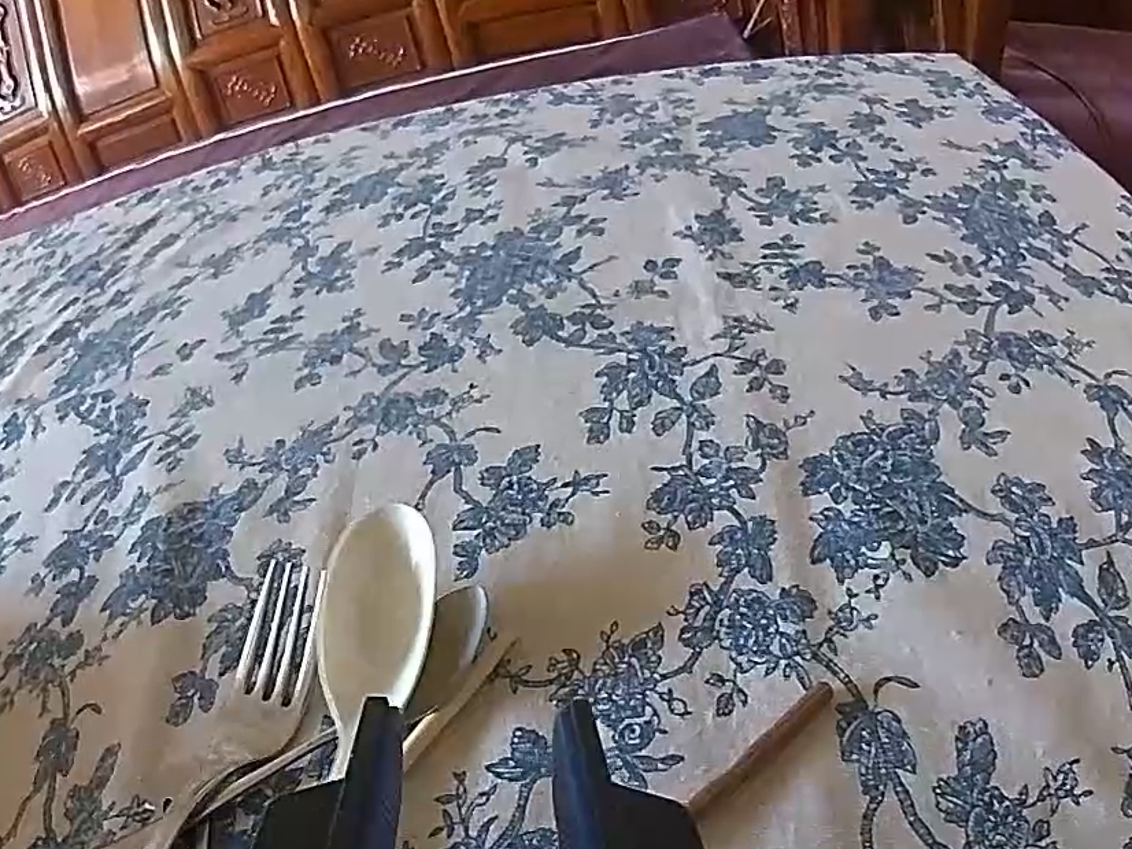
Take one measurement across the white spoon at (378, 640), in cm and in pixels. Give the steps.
Actual size: about 3.0 cm
Endpoints: (317, 638), (428, 642)
Size in pixels = sqrt((428 - 317)^2 + (642 - 638)^2) = 111 px
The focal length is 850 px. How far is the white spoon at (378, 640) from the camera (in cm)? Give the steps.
Distance = focal length * actual size / size in pixels = 850 * 3.0 / 111 = 23.0 cm
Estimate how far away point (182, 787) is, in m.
0.21
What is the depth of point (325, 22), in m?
1.12
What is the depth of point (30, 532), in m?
0.32
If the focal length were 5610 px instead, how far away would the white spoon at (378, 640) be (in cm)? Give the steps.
Distance = focal length * actual size / size in pixels = 5610 * 3.0 / 111 = 151.6 cm
